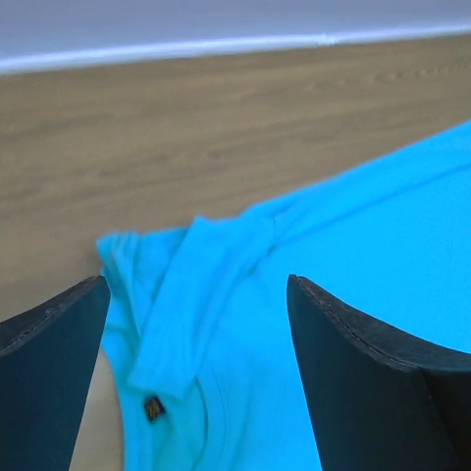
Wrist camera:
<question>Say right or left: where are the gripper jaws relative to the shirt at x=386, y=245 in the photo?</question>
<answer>left</answer>
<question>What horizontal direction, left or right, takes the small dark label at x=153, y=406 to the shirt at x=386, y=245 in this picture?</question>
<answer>right</answer>
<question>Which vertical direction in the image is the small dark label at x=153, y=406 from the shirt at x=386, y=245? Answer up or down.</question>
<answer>down</answer>
